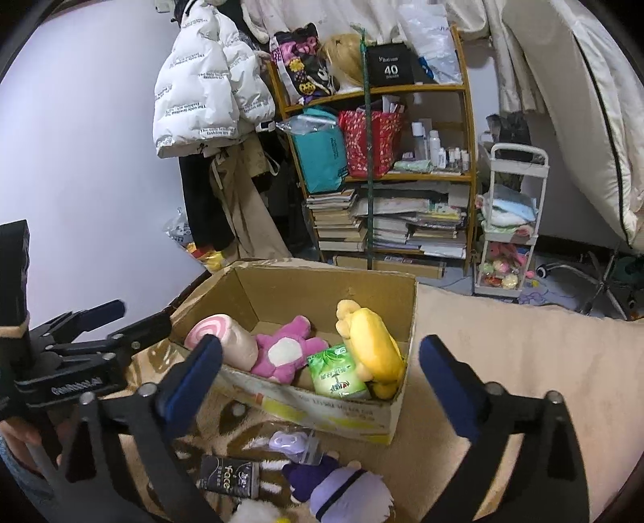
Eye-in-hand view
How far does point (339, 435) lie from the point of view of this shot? Maybe 0.214 metres.
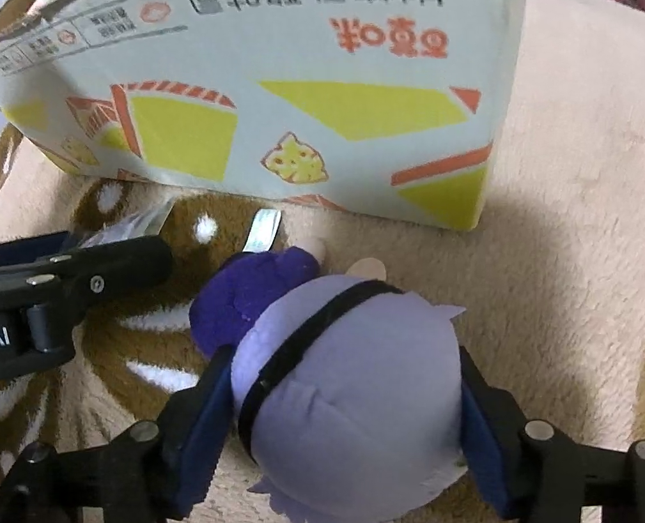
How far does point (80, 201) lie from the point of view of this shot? Maybe 0.196 metres.
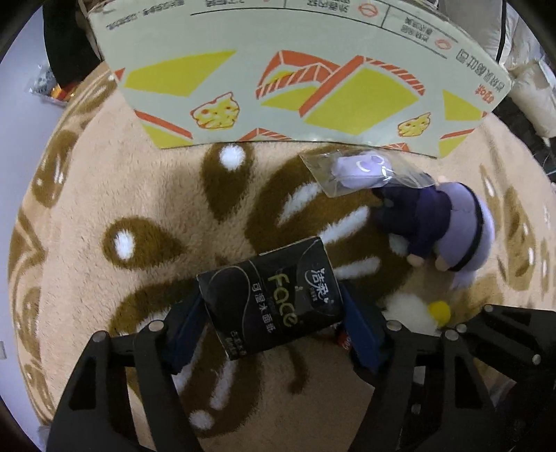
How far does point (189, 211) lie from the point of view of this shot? Maybe 0.120 metres.
